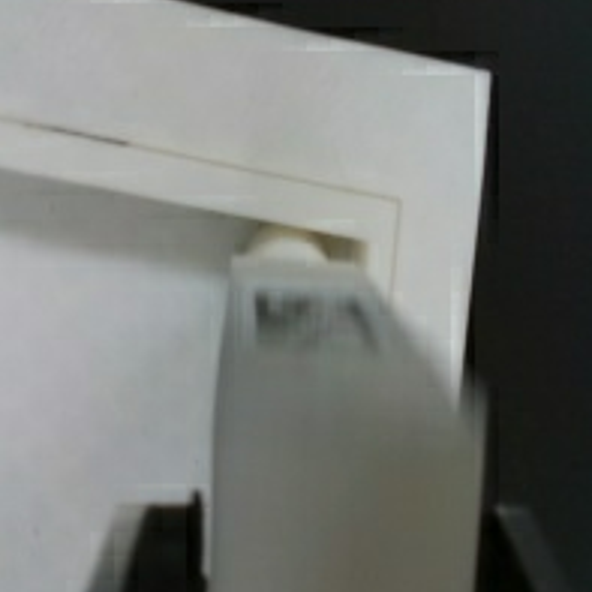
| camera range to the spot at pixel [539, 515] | 169mm |
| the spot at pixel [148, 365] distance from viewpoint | 151mm |
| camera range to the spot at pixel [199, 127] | 116mm |
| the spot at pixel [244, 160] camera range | 118mm |
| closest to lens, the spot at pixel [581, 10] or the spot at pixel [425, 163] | the spot at pixel [425, 163] |
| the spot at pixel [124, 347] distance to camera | 149mm |
